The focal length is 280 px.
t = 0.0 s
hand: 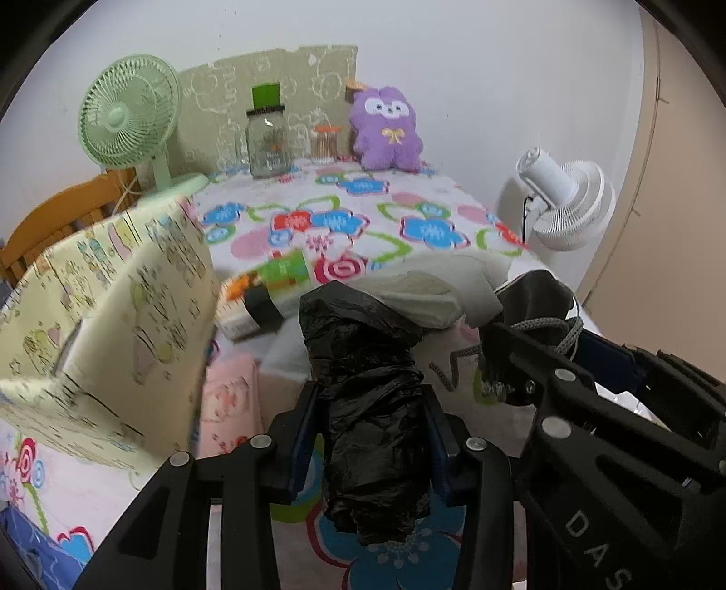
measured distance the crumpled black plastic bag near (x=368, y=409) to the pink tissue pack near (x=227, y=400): 94 millimeters
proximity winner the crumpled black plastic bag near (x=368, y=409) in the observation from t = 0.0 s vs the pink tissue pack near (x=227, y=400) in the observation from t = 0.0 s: The crumpled black plastic bag
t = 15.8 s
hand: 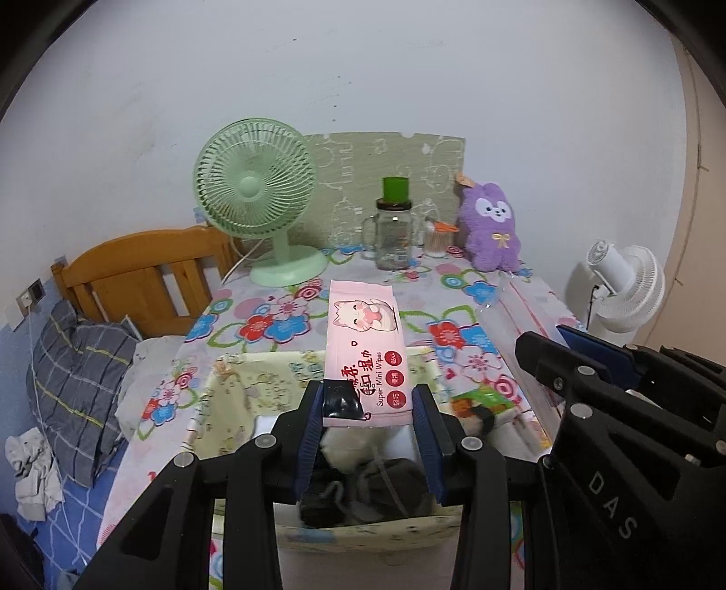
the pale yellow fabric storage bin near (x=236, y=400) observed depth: 242 millimeters
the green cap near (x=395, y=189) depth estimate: 494 millimeters
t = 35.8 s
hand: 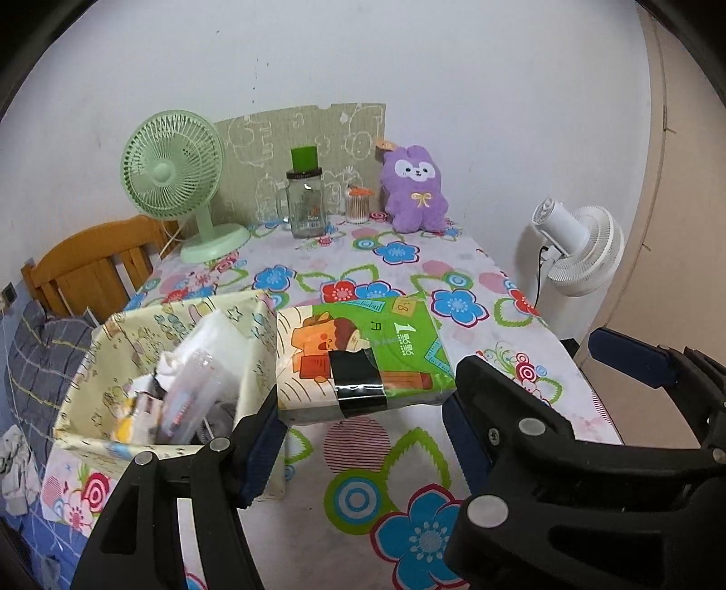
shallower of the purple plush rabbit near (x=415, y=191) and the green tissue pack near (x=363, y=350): The green tissue pack
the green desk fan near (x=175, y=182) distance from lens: 359 millimeters
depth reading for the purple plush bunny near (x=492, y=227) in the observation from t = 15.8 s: 545 millimeters
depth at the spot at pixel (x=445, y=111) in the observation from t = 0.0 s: 531 millimeters
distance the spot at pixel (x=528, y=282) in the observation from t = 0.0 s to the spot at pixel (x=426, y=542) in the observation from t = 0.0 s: 134 millimeters
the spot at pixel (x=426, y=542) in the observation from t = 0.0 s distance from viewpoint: 103 millimeters
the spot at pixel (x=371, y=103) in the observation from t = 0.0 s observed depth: 442 millimeters
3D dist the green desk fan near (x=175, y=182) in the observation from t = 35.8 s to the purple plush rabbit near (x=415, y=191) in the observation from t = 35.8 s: 471 millimeters
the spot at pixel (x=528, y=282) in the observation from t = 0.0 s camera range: 110 millimeters
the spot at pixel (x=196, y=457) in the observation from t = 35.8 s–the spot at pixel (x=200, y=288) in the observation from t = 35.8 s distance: 447 millimeters
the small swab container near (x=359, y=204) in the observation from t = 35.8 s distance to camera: 589 millimeters
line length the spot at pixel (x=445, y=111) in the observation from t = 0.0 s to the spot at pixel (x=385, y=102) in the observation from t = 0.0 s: 190 millimeters
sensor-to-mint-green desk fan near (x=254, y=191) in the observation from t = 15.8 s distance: 383 millimeters
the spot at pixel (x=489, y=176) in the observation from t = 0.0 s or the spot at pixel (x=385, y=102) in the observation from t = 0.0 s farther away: The spot at pixel (x=489, y=176) in the observation from t = 0.0 s
